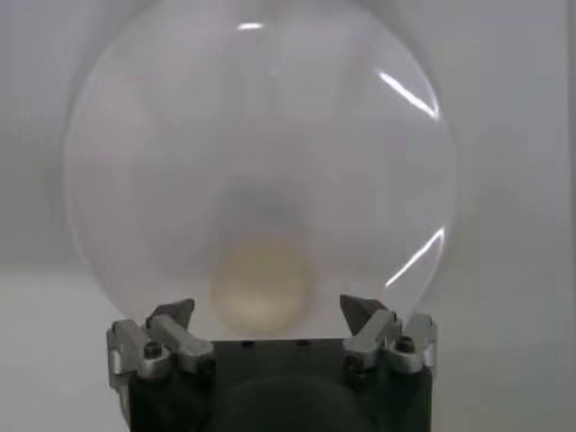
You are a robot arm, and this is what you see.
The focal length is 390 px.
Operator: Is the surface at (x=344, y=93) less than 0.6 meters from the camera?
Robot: Yes.
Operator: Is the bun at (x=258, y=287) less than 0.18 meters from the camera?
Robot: No.
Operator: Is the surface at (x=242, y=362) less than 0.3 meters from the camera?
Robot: Yes.
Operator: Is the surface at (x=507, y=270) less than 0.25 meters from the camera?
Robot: No.
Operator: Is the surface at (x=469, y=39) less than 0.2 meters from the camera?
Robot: No.
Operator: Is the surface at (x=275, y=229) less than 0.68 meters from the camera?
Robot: Yes.
